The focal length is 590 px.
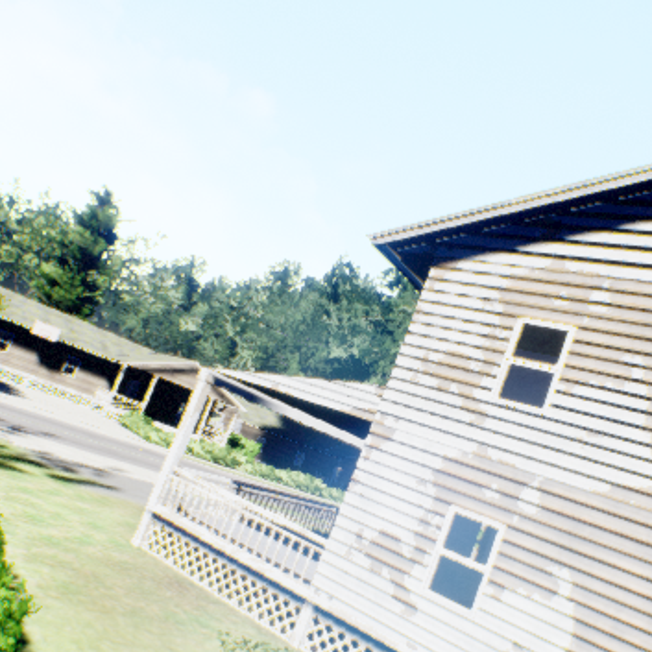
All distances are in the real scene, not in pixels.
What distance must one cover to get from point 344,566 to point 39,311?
1859 inches

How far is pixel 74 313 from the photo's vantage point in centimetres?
6028

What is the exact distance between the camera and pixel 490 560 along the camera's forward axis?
29.3ft

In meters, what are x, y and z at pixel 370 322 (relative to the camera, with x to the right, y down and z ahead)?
(4.33, -0.02, 56.69)

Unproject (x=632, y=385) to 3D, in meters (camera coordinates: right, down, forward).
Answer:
(4.78, 0.94, 8.87)

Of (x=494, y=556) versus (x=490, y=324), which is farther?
(x=490, y=324)

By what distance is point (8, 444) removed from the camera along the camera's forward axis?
20.5 meters

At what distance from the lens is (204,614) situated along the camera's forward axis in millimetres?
10345

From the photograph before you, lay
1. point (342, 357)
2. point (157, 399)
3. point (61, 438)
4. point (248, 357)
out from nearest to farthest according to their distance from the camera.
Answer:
point (61, 438) < point (342, 357) < point (157, 399) < point (248, 357)

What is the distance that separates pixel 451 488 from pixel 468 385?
1879 millimetres

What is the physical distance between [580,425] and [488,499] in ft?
6.26

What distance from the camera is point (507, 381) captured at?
50.1 feet

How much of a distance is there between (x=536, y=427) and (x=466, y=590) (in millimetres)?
9143

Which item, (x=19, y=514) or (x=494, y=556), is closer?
(x=494, y=556)

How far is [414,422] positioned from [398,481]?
3.72 feet

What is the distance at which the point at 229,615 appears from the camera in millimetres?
10715

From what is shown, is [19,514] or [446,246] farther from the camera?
[19,514]

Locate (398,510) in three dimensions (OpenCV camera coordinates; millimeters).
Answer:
(1300, 3341, 10172)

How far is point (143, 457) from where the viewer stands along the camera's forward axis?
30557 mm

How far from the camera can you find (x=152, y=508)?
13406mm

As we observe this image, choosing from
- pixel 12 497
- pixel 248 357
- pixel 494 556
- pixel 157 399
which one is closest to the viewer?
pixel 494 556

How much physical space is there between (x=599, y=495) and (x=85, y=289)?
194 feet

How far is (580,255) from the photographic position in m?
10.2
